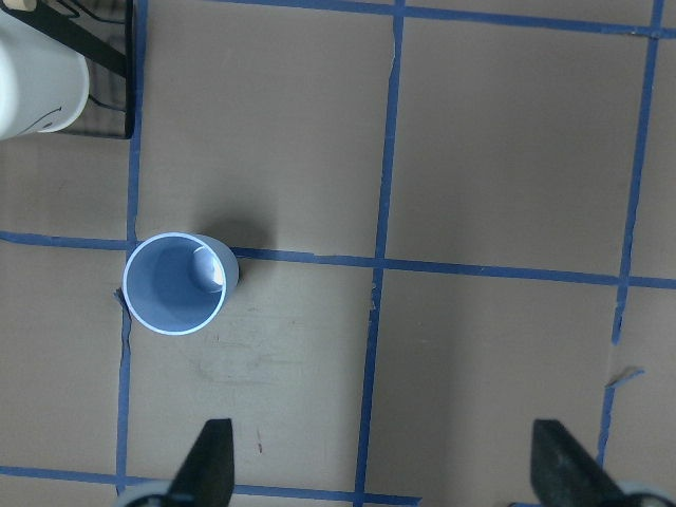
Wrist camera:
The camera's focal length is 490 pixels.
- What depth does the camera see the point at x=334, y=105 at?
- The depth is 468 millimetres.
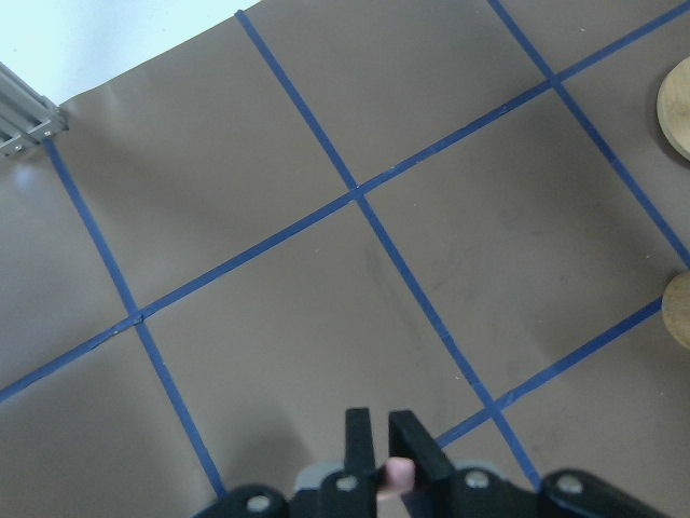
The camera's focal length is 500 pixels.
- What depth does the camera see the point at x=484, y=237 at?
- The depth is 486 millimetres.
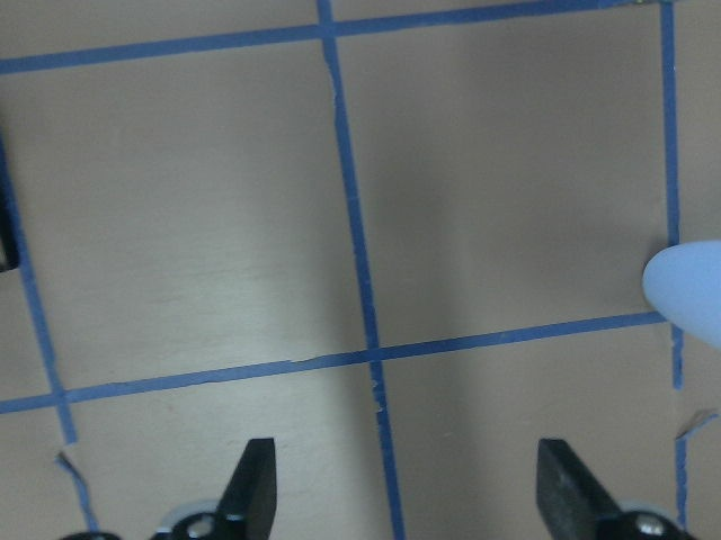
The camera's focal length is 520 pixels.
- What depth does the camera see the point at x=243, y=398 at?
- The depth is 405 millimetres.
